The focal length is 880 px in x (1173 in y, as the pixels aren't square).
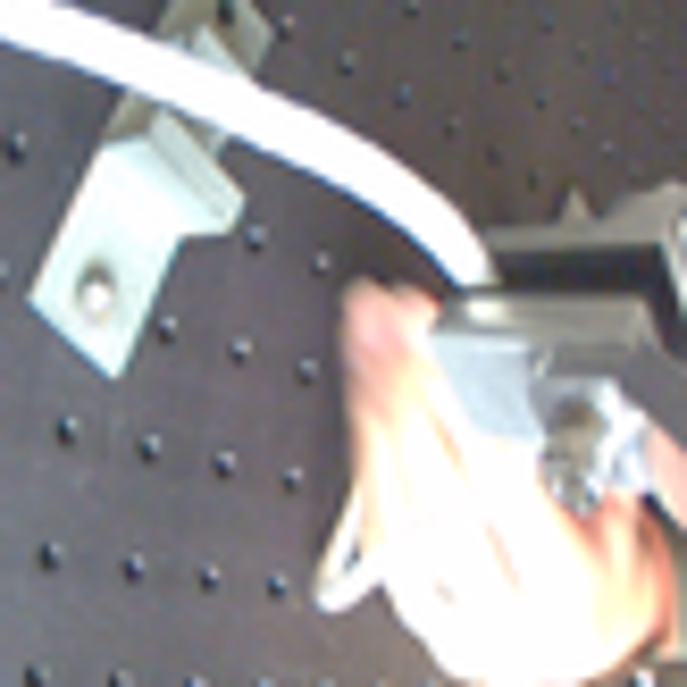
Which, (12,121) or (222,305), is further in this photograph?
(222,305)

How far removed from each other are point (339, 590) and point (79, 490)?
8.5 cm

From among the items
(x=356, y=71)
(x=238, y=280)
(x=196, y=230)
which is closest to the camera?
(x=196, y=230)

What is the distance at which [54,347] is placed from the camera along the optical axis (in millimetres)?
212

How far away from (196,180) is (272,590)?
4.13 inches

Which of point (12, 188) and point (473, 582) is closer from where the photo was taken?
point (12, 188)

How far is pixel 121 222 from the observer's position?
220mm

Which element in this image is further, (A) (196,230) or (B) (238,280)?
(B) (238,280)

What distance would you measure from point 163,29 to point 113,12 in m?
0.014

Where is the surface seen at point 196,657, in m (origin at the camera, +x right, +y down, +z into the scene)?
(-0.041, 0.067, 0.242)

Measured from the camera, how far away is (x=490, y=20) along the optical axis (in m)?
0.317

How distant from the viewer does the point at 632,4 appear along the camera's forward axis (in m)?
0.385

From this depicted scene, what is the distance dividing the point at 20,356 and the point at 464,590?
136mm

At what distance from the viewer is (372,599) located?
28.6cm

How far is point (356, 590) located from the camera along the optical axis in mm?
259

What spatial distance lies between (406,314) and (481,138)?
85 millimetres

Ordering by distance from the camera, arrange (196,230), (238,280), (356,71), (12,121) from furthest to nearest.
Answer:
(356,71)
(238,280)
(196,230)
(12,121)

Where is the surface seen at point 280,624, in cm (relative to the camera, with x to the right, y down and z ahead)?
(-1.9, 6.4, 26.1)

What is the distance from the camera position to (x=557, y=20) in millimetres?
345

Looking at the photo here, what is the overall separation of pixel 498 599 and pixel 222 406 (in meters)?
0.093

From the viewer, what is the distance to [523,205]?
33.2cm

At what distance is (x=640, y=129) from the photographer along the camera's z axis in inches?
15.30

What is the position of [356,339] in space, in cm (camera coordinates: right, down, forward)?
(0.4, -0.1, 25.8)
